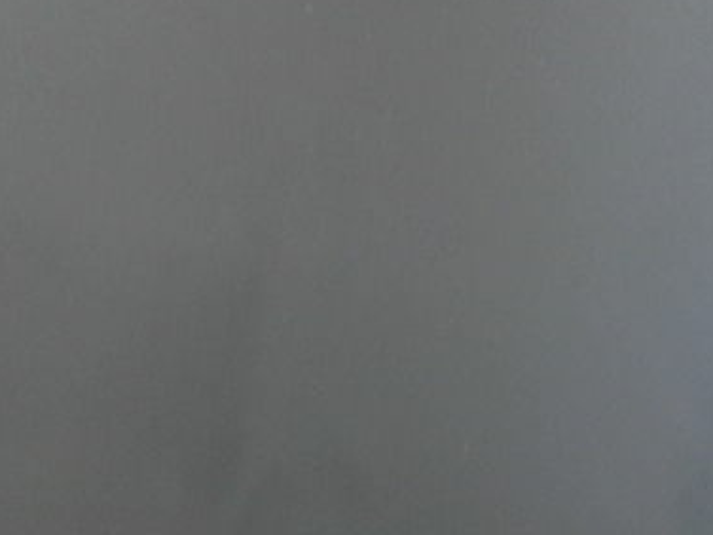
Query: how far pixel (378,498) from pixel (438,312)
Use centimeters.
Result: 5.7cm
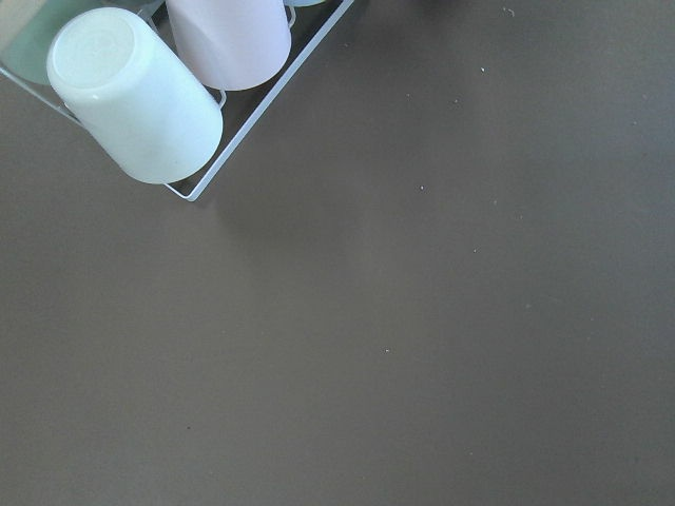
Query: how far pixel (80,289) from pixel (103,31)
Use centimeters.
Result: 22.1cm
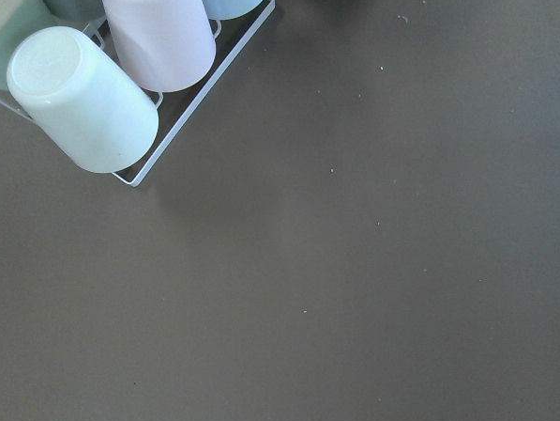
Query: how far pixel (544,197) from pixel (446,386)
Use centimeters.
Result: 19.5cm
